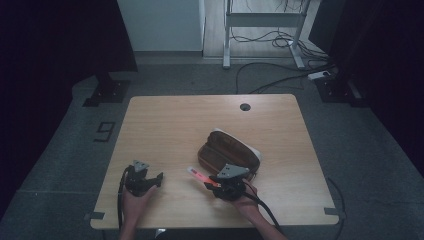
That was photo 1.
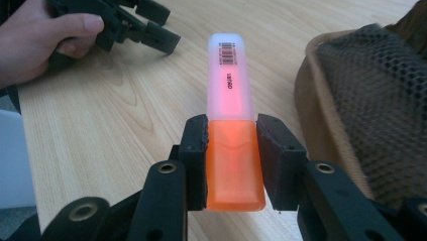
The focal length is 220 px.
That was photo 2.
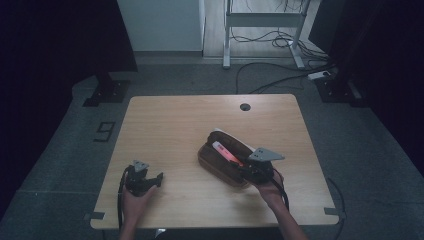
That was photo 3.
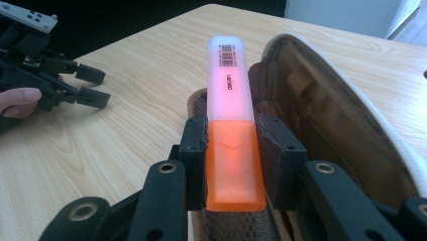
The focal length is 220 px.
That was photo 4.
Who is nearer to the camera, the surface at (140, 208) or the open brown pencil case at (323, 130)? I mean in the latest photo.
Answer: The surface at (140, 208), by the look of it.
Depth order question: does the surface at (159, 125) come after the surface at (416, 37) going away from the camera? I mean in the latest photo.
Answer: No.
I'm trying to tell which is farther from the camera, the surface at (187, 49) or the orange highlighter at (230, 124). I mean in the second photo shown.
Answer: The more distant is the surface at (187, 49).
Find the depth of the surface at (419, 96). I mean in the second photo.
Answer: Depth: 4.6 inches.
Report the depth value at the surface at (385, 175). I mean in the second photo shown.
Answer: Approximately 4.1 inches.
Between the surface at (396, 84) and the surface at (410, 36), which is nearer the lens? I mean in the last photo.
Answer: Going with the surface at (396, 84).
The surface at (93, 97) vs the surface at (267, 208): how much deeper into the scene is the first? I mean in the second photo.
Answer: My estimate is 3.5 inches.
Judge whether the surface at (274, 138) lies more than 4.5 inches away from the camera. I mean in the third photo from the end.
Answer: No.
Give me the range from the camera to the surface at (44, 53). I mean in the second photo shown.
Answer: 8.4 inches from the camera.
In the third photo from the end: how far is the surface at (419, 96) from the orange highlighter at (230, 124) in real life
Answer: They're about 4.1 inches apart.
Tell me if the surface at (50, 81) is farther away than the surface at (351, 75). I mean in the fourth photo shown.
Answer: No.
